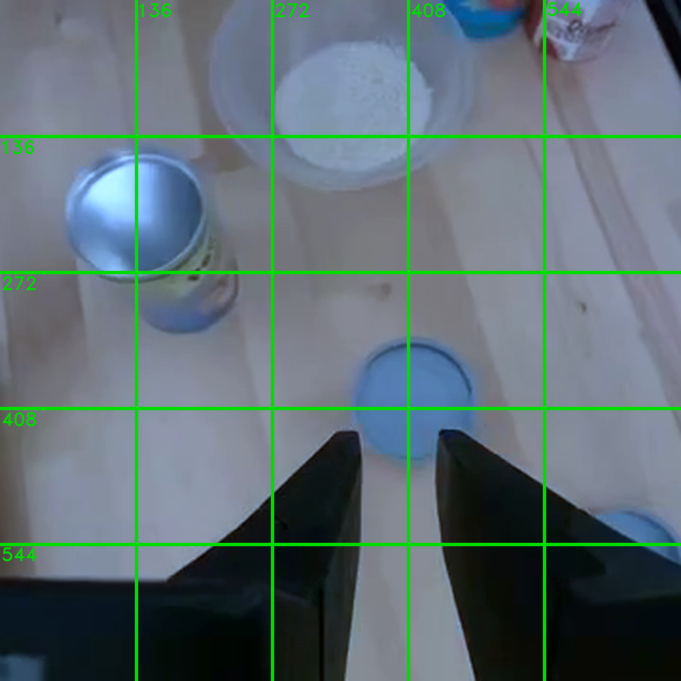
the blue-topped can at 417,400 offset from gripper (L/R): 2.9 cm right
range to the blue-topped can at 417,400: 30.9 cm
